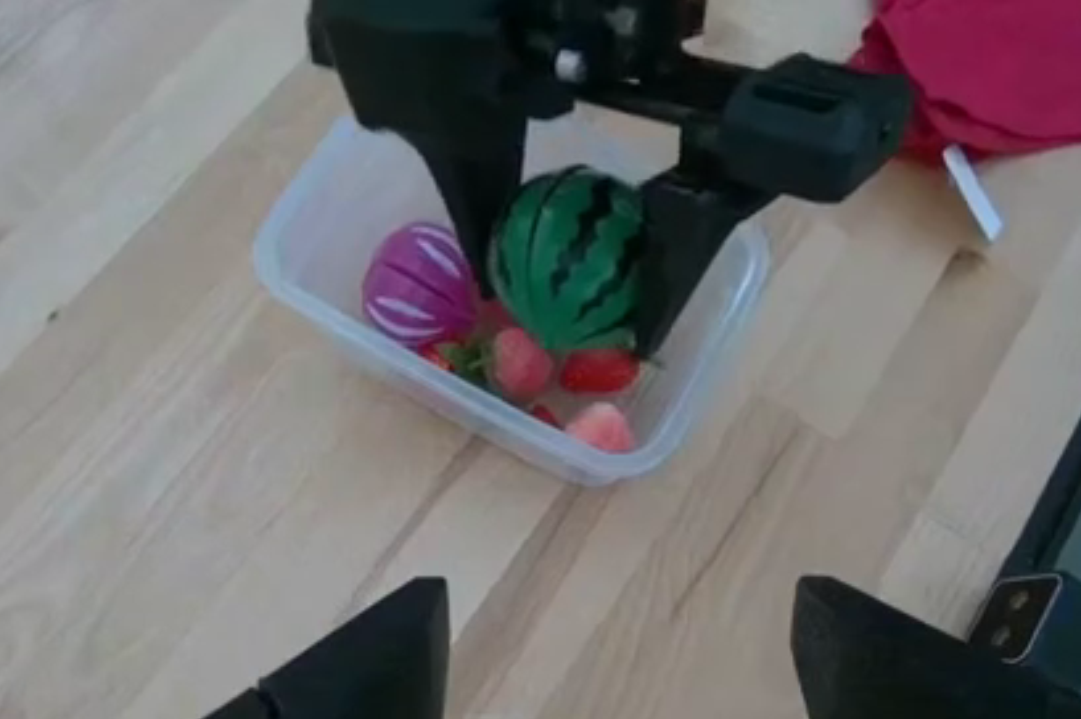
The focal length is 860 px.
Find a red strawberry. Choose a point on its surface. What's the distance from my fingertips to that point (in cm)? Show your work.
Where the fingertips would meet: pixel (630, 623), depth ~ 11.0 cm
Red strawberry: pixel (529, 374), depth ~ 34.7 cm
Forward = object depth - fingertip depth = 34.7 - 11.0 = 23.7 cm
Right of the fingertips ~ -1.9 cm
Down from the fingertips ~ -5.9 cm
Distance = sqrt(forward**2 + right**2 + down**2) = sqrt(23.7**2 + (-1.9)**2 + (-5.9)**2) = 24.5 cm
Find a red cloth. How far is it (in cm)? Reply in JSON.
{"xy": [1040, 67], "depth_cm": 44.3}
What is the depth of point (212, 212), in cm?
40.6
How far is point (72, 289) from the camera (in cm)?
39.0
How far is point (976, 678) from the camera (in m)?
0.076
